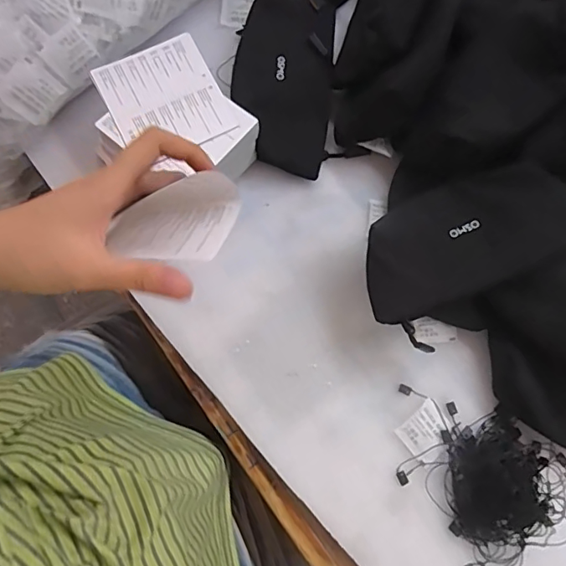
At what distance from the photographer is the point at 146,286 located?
0.888 feet

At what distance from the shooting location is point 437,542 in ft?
1.350

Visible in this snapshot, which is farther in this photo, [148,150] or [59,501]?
[59,501]

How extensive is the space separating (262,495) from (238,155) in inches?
11.18

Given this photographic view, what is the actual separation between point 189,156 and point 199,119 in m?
0.140

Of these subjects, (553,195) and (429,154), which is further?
(429,154)

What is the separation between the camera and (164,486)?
1.220 feet

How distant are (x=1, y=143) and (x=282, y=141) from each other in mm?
252

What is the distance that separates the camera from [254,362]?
0.439m

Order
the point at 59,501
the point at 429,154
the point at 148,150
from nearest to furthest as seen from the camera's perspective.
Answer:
the point at 148,150
the point at 59,501
the point at 429,154

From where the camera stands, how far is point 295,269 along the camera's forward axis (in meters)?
0.460

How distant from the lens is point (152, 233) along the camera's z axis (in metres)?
0.308

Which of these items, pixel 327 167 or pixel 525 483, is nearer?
pixel 525 483

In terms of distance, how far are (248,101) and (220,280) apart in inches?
6.70

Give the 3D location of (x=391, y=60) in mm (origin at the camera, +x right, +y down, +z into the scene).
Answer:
(98, -200, 435)

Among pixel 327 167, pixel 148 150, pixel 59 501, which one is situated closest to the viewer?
pixel 148 150

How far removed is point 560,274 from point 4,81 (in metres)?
0.485

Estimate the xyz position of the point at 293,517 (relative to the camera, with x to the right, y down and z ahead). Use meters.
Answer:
(0.009, 0.190, 0.422)

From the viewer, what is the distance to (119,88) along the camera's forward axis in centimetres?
42.4

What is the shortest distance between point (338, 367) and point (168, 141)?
243mm

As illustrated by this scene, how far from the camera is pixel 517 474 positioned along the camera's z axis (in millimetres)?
394

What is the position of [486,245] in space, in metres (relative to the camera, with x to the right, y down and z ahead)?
(0.166, -0.031, 0.399)

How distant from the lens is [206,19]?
515 mm
